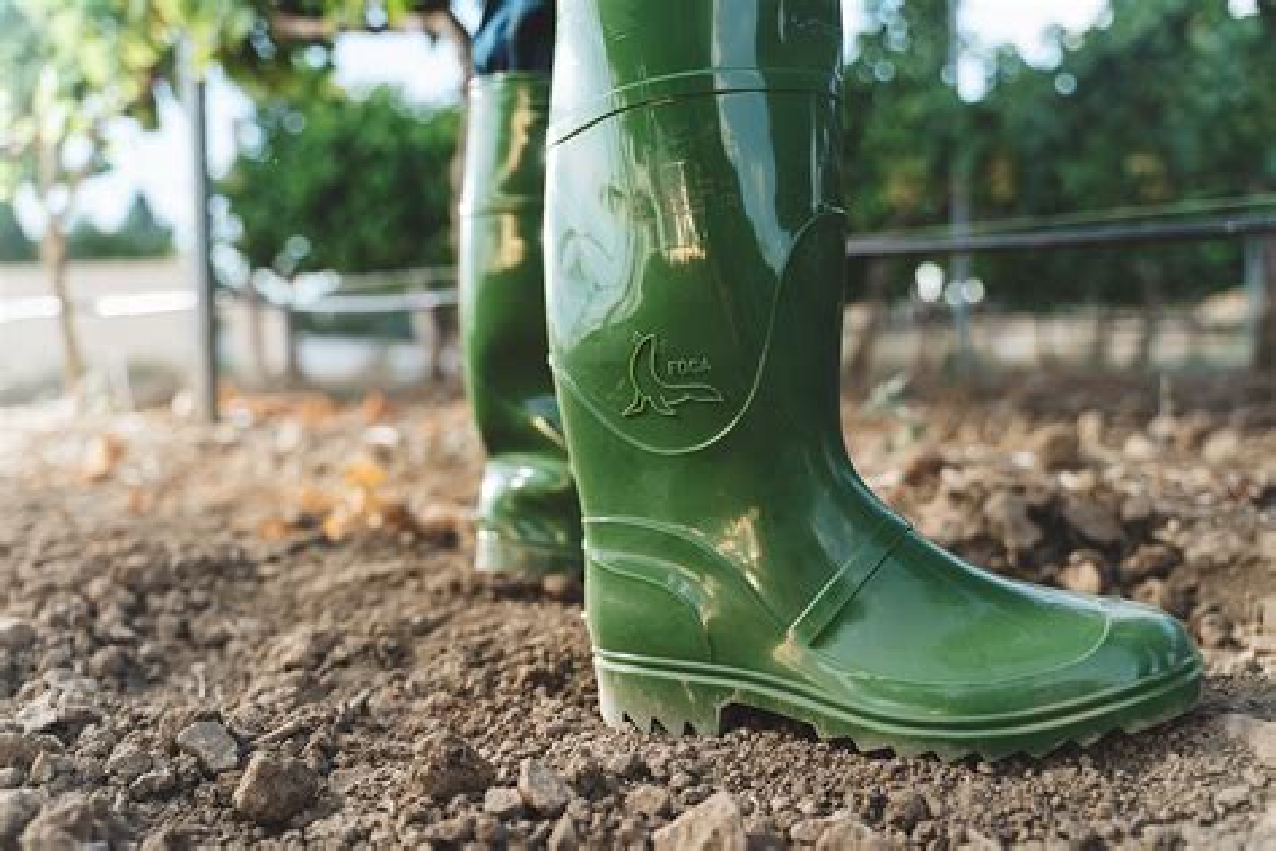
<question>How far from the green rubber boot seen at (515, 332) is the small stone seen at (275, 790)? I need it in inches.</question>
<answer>~14.1 inches</answer>
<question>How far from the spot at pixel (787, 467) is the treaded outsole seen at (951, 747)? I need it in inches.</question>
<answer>~6.9 inches</answer>
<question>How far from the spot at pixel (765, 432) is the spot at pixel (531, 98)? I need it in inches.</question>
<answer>~12.1 inches</answer>
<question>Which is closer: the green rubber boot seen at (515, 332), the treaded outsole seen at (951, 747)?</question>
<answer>the treaded outsole</answer>
